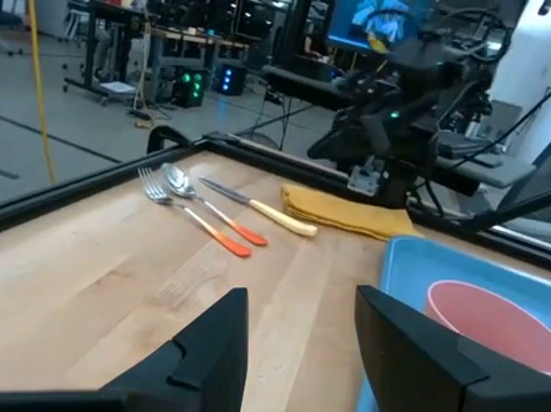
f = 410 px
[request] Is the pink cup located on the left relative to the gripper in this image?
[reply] No
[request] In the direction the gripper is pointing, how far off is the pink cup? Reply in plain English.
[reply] Approximately 15.7 cm.
